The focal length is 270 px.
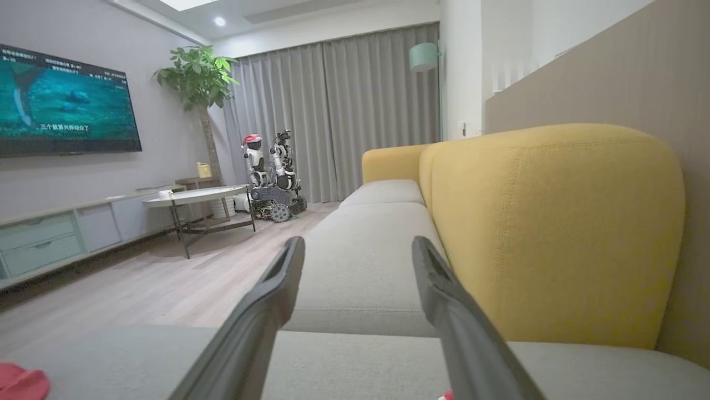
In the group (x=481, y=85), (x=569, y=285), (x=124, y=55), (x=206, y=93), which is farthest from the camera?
(x=206, y=93)

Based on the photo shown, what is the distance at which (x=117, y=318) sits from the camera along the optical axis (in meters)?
1.306

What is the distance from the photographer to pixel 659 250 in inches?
16.31

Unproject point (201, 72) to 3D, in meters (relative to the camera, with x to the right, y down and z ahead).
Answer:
(-1.685, -1.640, 2.930)

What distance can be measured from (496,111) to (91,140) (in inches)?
116.79

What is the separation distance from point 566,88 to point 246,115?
392.8 centimetres

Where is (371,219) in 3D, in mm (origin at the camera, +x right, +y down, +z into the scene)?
(72, -18, 1235)

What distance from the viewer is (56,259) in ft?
5.559

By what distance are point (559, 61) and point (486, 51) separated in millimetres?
872

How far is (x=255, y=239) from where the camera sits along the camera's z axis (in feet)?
7.976

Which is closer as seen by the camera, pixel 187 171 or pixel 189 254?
pixel 189 254

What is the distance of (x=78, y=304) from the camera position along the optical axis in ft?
4.847

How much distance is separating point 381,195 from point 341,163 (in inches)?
78.87

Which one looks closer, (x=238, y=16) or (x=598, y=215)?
(x=598, y=215)

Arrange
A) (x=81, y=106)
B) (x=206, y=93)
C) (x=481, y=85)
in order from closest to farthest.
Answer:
1. (x=481, y=85)
2. (x=81, y=106)
3. (x=206, y=93)

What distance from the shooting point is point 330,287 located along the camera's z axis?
2.186 feet

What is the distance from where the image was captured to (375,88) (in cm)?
344.4

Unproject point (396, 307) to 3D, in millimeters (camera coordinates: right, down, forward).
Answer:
(89, 183, 594)

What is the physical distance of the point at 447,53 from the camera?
2.630m

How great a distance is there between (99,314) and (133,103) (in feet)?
7.133

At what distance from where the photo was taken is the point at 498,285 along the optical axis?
503mm

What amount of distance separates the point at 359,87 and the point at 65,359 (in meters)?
3.654
